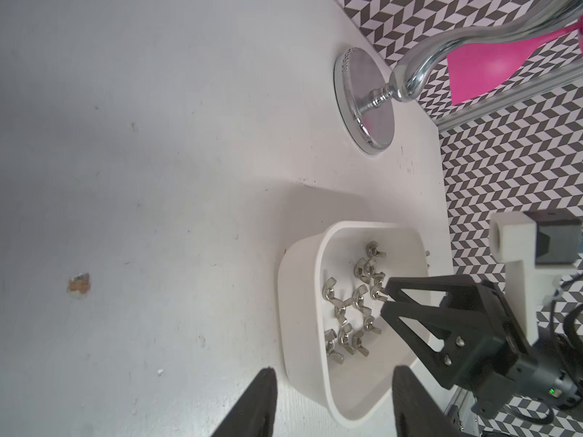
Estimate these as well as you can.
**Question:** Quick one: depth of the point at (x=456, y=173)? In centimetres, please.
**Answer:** 71.8 centimetres.

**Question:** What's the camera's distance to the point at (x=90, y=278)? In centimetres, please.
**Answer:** 15.4 centimetres.

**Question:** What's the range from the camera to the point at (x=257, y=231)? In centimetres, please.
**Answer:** 23.4 centimetres.

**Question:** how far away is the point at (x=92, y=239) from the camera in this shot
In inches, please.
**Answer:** 6.2 inches.

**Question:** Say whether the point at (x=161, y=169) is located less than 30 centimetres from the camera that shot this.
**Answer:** Yes.

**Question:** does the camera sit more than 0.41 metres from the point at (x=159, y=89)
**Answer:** No.

